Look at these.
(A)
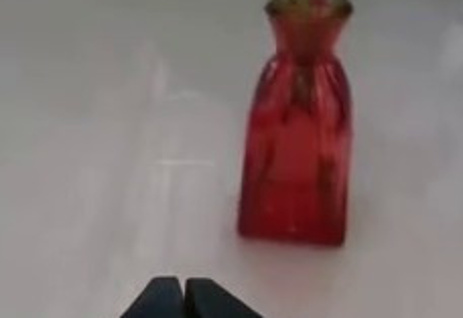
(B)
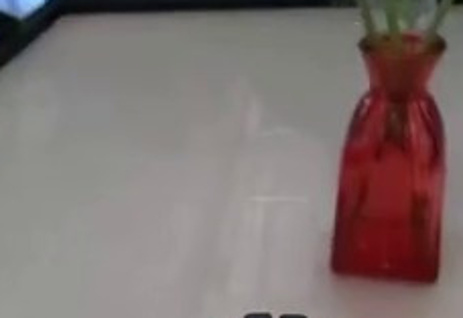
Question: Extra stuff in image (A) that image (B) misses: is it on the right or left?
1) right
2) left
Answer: 1) right

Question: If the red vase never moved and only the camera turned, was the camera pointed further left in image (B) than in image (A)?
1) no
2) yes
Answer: 2) yes

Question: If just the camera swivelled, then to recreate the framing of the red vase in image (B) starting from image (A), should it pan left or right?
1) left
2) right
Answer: 1) left

